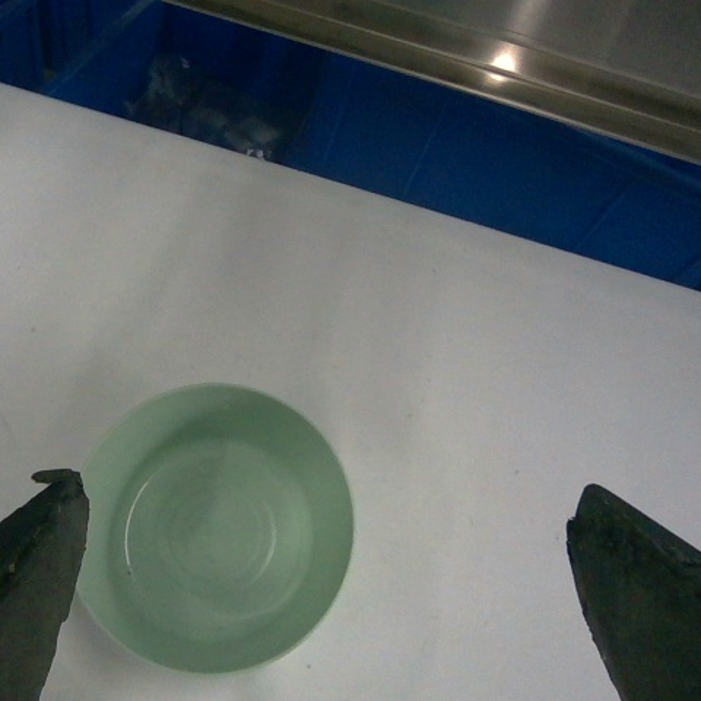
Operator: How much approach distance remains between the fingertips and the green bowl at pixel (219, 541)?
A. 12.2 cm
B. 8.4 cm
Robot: A
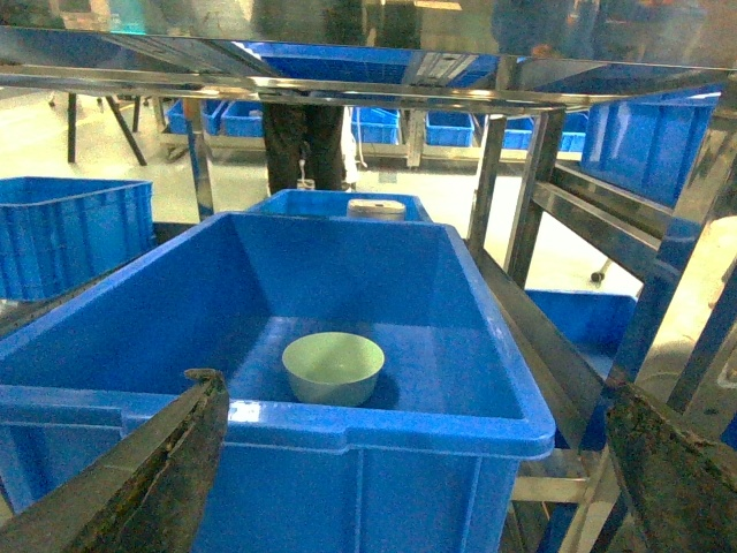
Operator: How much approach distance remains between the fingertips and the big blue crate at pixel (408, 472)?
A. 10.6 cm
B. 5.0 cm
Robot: A
